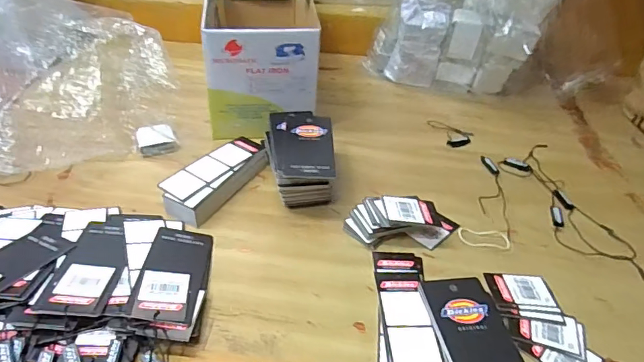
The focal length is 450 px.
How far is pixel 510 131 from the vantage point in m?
0.597

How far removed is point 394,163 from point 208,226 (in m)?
0.227

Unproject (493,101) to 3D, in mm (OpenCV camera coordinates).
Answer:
(244, -113, 665)

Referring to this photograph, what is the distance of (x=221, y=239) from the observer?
1.371 ft

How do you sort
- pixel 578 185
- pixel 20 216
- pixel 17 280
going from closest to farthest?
pixel 17 280 < pixel 20 216 < pixel 578 185

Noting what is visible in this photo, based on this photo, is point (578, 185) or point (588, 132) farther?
point (588, 132)

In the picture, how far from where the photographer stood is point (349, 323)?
354mm

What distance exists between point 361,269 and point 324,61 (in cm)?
42.1

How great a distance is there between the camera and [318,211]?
461 millimetres

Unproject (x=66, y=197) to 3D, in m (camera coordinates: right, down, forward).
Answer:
(-0.259, 0.016, 0.449)

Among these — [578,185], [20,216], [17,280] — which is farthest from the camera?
[578,185]

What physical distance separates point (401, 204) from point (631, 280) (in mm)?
205

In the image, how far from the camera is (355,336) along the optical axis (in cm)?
34.6

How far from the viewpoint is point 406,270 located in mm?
391

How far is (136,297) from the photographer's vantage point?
0.331 meters

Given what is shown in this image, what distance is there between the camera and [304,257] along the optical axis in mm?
410

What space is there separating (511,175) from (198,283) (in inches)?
14.17

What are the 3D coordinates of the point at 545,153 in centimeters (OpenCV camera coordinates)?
(26.6, -3.3, 55.8)

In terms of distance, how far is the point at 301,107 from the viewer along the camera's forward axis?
1.748 ft

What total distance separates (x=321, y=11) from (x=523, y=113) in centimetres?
34.8

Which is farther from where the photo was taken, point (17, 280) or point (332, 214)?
point (332, 214)

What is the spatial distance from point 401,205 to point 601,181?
25.4 cm
